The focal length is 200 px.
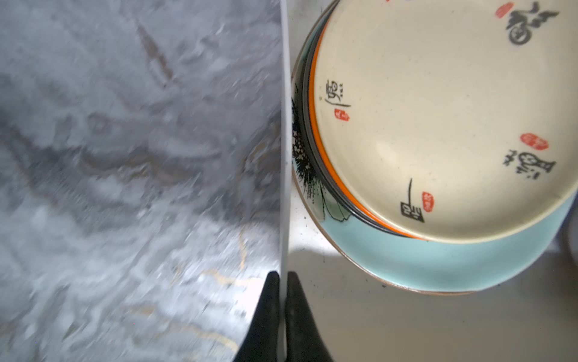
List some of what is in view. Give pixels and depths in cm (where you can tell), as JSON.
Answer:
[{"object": "pale yellow plate", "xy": [437, 125], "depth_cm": 10.7}, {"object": "marble table", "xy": [125, 157], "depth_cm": 15.3}, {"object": "wider mint plate", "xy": [437, 260]}, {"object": "orange plate", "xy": [312, 110], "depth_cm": 10.1}, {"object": "plastic bin", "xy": [284, 157]}]

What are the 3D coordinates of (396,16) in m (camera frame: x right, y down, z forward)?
(0.056, -0.071, 0.101)

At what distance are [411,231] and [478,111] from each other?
70 mm

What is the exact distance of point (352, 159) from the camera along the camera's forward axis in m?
0.10

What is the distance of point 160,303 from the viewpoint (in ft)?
0.50

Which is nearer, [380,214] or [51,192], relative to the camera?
[380,214]

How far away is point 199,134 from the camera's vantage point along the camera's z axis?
0.16m

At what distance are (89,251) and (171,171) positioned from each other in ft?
0.26

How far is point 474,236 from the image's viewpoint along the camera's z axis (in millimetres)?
96

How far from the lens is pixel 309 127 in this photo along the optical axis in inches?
4.09

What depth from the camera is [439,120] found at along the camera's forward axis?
0.350ft

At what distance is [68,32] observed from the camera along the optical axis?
0.501 feet

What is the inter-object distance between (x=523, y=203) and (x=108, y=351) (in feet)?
0.89

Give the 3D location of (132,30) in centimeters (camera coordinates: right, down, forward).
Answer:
(-11.7, -10.0, 15.5)

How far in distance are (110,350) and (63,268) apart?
0.07m

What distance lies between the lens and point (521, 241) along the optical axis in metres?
0.10
